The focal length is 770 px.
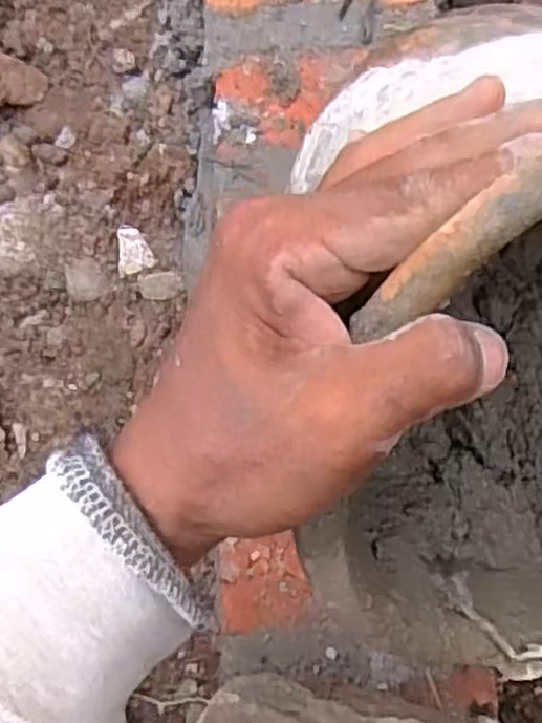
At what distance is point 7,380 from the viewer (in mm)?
555

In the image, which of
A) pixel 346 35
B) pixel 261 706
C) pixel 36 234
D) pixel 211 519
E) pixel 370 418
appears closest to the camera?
pixel 370 418

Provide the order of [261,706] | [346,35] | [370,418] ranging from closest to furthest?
[370,418], [261,706], [346,35]

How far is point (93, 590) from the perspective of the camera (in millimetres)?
203

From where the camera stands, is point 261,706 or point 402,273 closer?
point 402,273

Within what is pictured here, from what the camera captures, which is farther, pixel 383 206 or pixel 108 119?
pixel 108 119

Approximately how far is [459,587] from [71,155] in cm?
41.9

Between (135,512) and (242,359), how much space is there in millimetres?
49

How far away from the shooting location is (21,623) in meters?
0.198

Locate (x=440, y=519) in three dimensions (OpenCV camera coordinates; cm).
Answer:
(7.5, 6.9, 33.7)

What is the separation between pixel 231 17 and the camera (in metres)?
0.494

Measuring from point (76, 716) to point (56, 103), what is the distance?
47.9cm

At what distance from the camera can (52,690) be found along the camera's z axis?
204 mm

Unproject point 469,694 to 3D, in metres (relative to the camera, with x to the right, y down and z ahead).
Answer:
(0.114, 0.191, 0.447)

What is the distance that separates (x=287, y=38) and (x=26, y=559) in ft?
1.300

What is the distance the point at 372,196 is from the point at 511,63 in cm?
11.1

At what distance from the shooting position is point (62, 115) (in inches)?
22.87

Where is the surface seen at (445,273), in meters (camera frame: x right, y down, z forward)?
(0.043, -0.022, 0.188)

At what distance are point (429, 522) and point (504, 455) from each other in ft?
0.206

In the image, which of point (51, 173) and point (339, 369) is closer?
point (339, 369)

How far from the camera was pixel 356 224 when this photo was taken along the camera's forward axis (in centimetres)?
18.7

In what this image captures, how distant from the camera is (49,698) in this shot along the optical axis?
204 mm

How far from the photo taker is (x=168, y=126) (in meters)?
0.573
